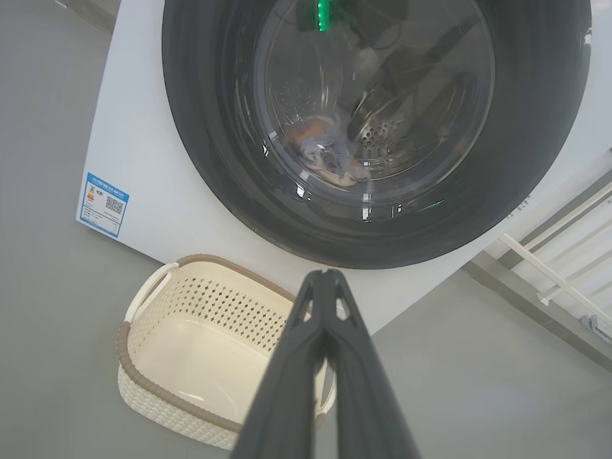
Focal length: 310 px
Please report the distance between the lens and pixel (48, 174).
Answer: 24.2 inches.
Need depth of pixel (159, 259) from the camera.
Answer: 22.8 inches.
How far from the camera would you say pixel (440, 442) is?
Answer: 25.5 inches.
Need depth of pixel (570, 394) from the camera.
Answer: 44.7 inches.
